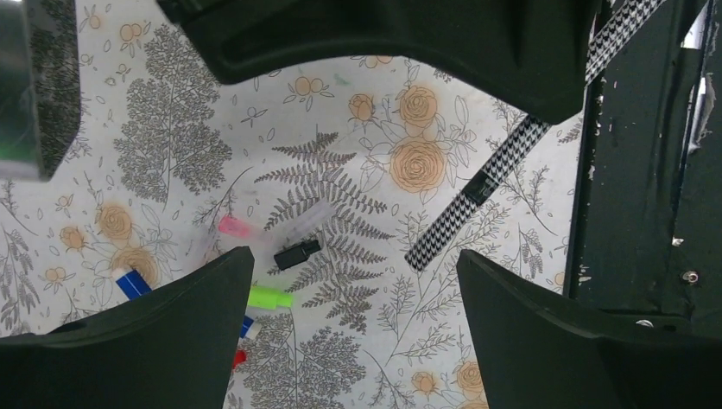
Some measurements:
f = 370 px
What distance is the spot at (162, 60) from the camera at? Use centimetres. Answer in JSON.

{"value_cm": 26.7}

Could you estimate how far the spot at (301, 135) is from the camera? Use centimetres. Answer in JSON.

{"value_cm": 27.0}

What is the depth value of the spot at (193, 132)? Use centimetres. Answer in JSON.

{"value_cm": 27.4}

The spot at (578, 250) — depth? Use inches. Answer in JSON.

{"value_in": 10.7}

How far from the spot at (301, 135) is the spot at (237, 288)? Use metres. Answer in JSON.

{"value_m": 0.160}

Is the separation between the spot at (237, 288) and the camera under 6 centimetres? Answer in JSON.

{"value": false}

